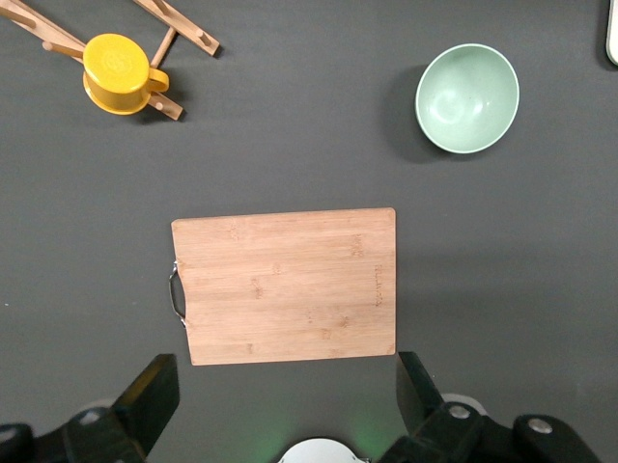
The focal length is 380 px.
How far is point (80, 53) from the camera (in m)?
0.44
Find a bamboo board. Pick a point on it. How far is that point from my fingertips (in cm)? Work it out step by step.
Where the fingertips would meet: at (288, 376), depth ~ 16.4 cm
Bamboo board: at (296, 285), depth ~ 57.4 cm
Ahead = object depth - fingertip depth = 57.4 - 16.4 = 41.0 cm
Right of the fingertips ~ -1.3 cm
Down from the fingertips ~ 1.4 cm
Straight-line distance = sqrt(ahead**2 + right**2 + down**2) = sqrt(41.0**2 + (-1.3)**2 + 1.4**2) = 41.0 cm
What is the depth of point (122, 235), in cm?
56.5
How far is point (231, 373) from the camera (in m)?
0.62
